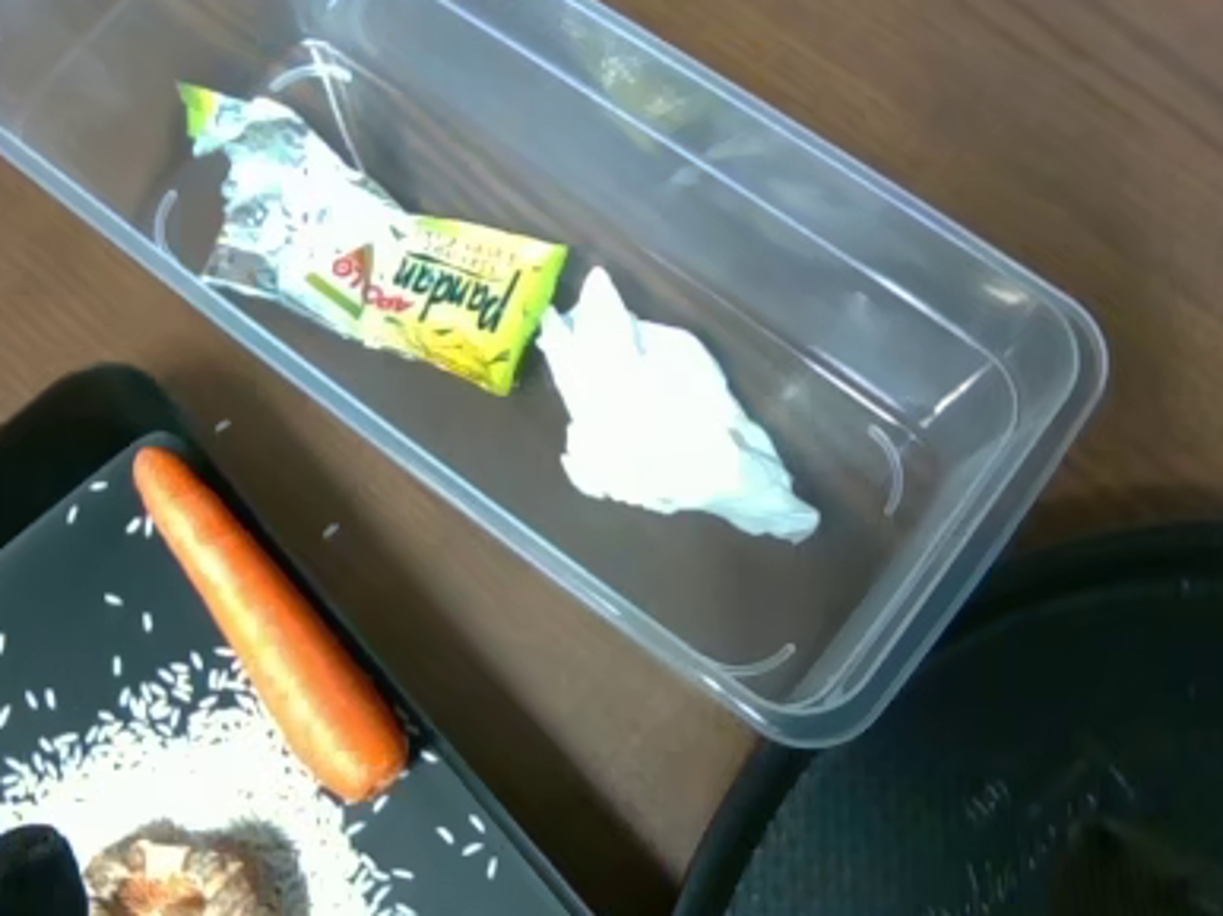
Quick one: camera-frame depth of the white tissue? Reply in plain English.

Maybe 0.314 metres.

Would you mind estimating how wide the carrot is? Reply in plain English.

Looks like 0.026 metres.

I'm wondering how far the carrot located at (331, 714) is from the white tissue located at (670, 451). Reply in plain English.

0.129 metres or so.

